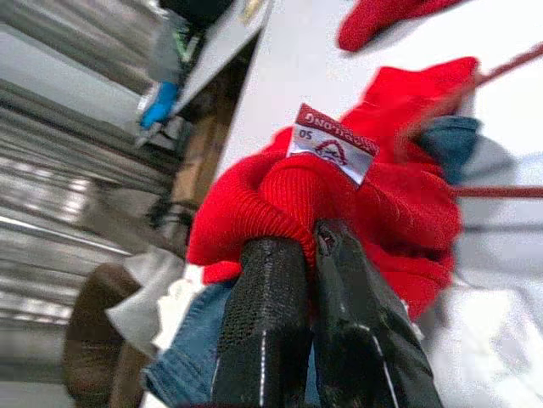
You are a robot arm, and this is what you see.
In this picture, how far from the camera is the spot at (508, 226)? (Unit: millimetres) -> 220 mm
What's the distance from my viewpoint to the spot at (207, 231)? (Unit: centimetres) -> 9 cm
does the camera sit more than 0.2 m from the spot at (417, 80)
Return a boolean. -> True
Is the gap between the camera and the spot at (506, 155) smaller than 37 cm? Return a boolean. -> True
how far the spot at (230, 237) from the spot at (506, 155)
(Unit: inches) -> 9 in
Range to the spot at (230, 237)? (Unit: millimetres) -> 85 mm
